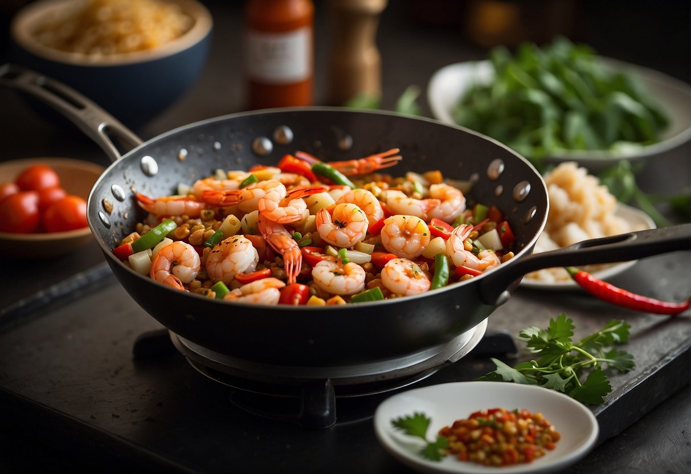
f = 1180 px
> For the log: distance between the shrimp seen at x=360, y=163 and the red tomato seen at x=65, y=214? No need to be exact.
232 millimeters
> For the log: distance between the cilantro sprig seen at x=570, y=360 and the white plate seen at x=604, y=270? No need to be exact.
130 millimeters
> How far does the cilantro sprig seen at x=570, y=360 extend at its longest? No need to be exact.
98 millimeters
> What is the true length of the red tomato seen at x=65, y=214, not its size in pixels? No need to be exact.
34 millimeters
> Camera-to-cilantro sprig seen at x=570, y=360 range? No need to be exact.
737 millimeters
